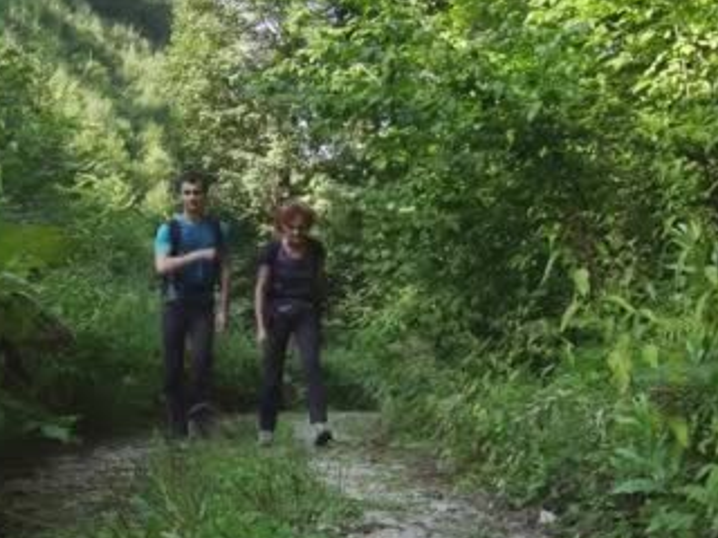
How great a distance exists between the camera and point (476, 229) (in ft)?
22.3

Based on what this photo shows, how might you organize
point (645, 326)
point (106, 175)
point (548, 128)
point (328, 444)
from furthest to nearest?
point (106, 175)
point (328, 444)
point (548, 128)
point (645, 326)

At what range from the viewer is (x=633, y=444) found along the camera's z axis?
422cm

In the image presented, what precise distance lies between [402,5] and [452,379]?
2740 millimetres

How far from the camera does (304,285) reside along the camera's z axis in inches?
294

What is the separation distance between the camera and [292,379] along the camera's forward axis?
15.5m

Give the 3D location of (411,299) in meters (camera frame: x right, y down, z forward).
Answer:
(0.38, 0.22, 7.70)

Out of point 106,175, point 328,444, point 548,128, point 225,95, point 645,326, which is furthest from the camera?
point 225,95

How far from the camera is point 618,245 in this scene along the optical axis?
6.02 metres

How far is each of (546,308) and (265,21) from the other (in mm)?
18670

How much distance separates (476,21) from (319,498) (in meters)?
4.27

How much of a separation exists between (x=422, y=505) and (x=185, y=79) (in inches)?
782

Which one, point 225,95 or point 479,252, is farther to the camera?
point 225,95

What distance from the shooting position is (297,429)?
823cm

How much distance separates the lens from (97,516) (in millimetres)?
4608

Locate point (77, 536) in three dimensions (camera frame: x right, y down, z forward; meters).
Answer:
(-1.15, 1.10, 4.21)

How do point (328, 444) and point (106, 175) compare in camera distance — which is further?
point (106, 175)

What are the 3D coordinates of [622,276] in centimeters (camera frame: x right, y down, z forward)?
(146, 4, 590)

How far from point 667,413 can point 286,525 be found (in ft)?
4.97

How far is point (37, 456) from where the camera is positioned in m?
6.31

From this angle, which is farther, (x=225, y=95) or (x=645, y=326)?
(x=225, y=95)

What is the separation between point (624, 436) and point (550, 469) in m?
0.55

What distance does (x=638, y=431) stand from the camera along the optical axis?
421 centimetres
